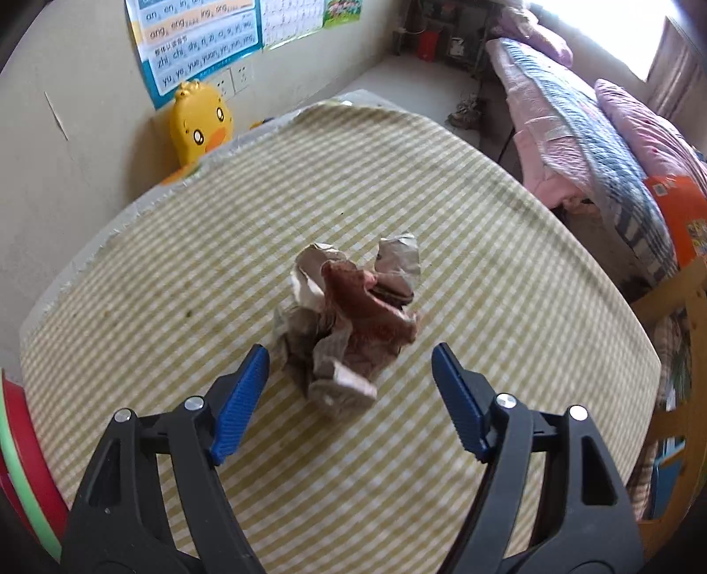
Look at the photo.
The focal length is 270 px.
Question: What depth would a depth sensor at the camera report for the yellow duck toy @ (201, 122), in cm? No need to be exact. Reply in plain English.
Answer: That's 44 cm.

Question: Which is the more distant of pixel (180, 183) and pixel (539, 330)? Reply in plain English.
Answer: I think pixel (180, 183).

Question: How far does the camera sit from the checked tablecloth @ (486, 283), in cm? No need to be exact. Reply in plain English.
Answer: Its depth is about 18 cm.

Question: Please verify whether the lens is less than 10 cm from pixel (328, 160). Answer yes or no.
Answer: No.

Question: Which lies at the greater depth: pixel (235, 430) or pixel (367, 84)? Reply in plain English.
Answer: Pixel (367, 84) is the farther one.

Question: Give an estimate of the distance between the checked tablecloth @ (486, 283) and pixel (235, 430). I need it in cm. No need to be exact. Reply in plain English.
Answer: I'd say 18 cm.

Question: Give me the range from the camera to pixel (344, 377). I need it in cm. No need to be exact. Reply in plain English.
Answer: It's roughly 10 cm from the lens.

